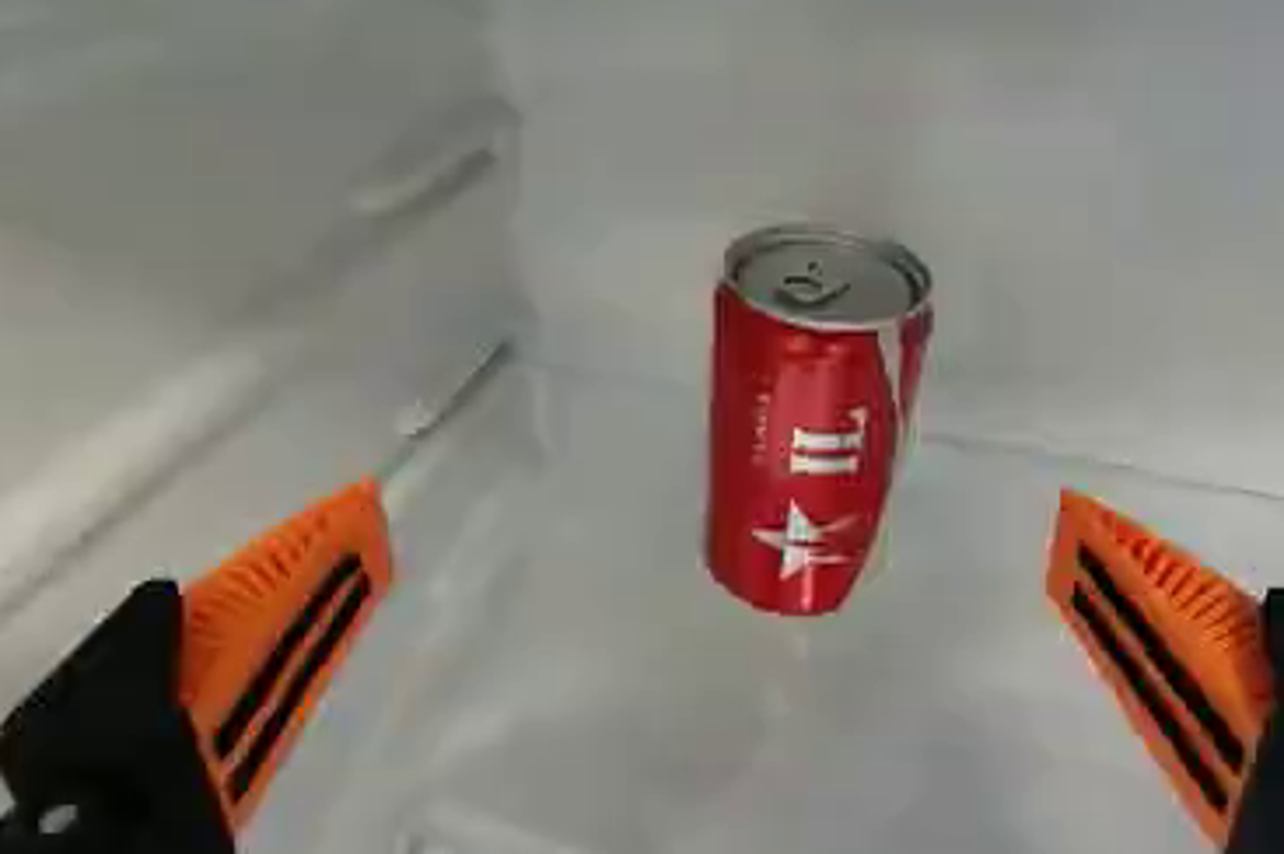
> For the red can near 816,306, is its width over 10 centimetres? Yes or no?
No.
